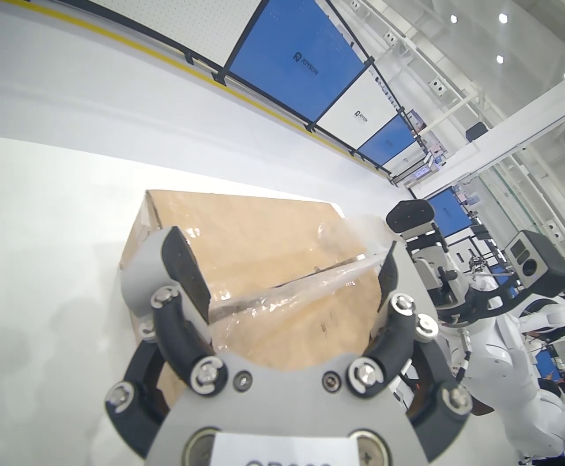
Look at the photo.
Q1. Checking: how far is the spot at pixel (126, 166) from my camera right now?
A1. It's about 0.34 m away.

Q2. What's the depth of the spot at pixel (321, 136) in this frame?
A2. The spot at pixel (321, 136) sits about 3.26 m away.

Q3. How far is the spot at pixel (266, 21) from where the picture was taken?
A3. I'd say 1.76 m.

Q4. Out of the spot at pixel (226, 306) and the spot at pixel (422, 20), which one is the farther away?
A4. I'd go with the spot at pixel (422, 20).

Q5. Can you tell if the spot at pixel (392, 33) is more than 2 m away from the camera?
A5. yes

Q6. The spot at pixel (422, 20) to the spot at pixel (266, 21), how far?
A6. 5.25 m or so.

